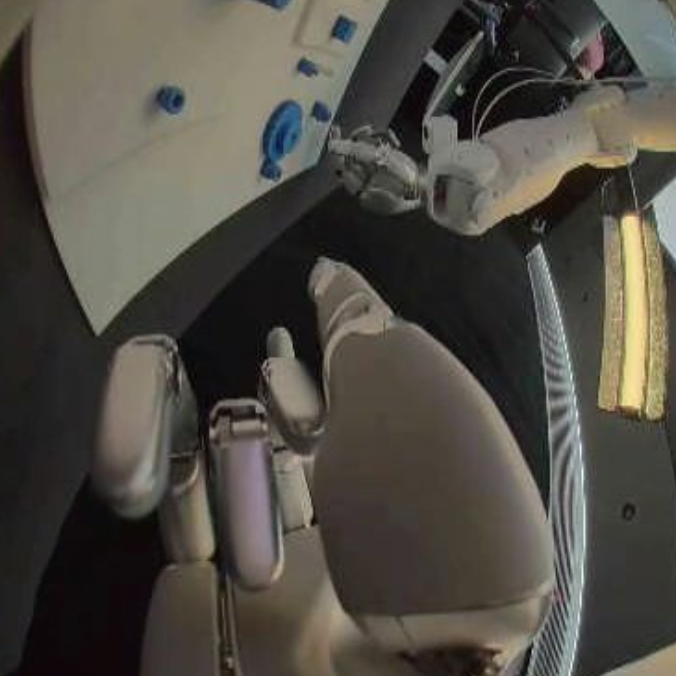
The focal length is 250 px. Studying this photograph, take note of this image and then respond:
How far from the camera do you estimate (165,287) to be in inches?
9.39

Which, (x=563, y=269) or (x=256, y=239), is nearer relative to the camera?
(x=256, y=239)

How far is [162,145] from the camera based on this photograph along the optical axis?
13.5 centimetres

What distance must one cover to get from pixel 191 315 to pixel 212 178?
171 mm

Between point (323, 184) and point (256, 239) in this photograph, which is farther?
point (323, 184)

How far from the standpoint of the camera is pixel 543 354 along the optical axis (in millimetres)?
1533

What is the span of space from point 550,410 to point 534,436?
30.1 centimetres

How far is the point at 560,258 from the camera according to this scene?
191.3 cm

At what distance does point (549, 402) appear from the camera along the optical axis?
1265 millimetres

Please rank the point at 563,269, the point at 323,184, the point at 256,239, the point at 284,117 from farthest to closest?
1. the point at 563,269
2. the point at 323,184
3. the point at 256,239
4. the point at 284,117

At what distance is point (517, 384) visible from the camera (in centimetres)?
122.4

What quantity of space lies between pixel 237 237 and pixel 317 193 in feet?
0.845

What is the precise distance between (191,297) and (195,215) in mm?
112

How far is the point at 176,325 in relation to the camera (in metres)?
0.293

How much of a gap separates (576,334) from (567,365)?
26.7cm

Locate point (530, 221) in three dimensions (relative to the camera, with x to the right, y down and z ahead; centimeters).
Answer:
(229.8, -121.4, 240.4)

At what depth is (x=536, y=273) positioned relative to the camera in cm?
215.8

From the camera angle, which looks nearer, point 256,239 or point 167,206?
point 167,206

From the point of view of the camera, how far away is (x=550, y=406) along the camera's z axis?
4.060 ft

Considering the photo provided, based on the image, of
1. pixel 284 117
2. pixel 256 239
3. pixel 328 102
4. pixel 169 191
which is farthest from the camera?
pixel 256 239

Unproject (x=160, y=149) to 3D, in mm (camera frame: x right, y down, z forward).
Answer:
(-125, -110, 136)

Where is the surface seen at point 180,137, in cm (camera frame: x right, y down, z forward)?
(-11.6, -12.1, 14.7)

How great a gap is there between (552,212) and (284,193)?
129.57 inches
